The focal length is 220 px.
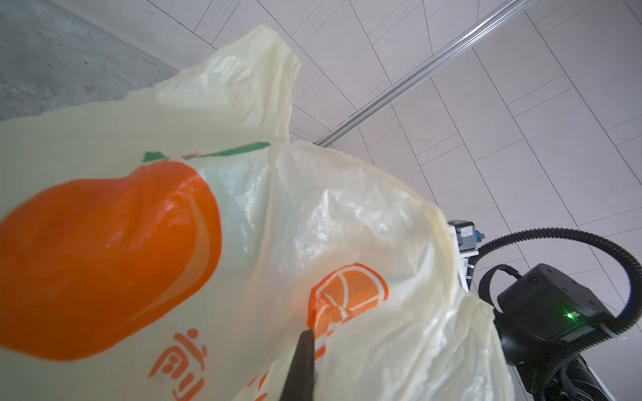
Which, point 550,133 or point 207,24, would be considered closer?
point 207,24

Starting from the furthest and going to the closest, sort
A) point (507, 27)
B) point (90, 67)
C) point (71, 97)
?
point (507, 27) > point (90, 67) > point (71, 97)

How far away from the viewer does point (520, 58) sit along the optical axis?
0.594 metres

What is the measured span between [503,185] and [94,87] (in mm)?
875

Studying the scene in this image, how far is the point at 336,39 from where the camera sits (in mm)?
513

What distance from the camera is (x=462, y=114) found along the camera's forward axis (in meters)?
0.654

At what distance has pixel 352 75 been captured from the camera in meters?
0.624

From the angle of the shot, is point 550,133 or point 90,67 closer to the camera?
point 90,67

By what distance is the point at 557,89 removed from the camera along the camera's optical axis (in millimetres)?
558

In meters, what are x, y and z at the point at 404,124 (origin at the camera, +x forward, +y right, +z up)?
(0.733, 0.295, 0.254)

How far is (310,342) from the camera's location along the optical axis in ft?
0.217

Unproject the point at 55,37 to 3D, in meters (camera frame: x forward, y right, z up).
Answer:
(0.291, -0.336, 0.208)

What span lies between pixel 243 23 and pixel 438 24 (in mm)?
473

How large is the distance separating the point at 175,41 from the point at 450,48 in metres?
0.683

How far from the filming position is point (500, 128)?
0.612m

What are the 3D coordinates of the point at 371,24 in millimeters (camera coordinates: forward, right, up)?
(505, 130, 387)

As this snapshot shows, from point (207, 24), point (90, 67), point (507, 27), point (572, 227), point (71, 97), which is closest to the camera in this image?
point (71, 97)

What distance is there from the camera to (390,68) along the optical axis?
2.088ft

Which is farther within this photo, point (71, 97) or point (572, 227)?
point (572, 227)

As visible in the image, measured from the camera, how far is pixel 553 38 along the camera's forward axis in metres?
0.564

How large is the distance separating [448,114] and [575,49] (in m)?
0.282

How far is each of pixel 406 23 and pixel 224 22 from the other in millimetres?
412

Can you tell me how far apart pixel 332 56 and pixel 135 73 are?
411mm
